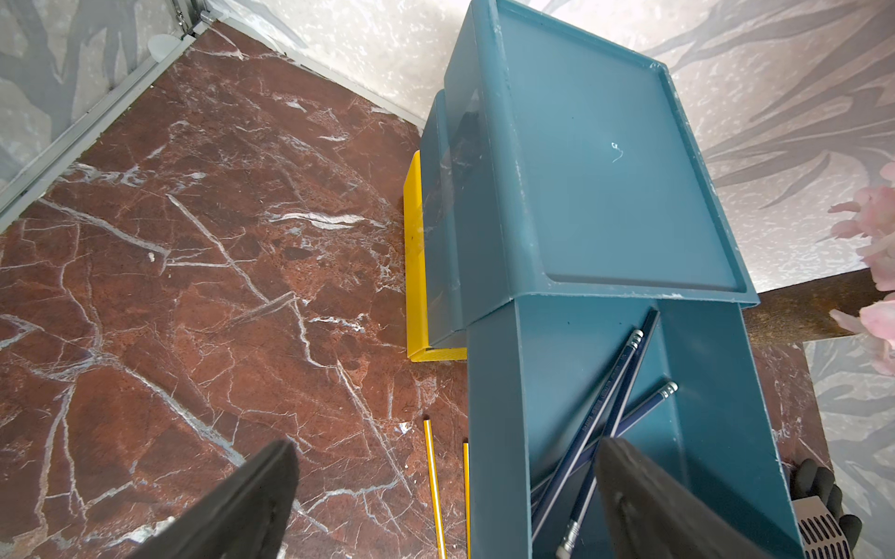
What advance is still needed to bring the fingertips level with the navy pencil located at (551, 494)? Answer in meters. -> 0.049 meters
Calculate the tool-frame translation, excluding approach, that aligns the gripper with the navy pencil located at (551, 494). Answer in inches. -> 2.5 inches right; 4.1 inches down
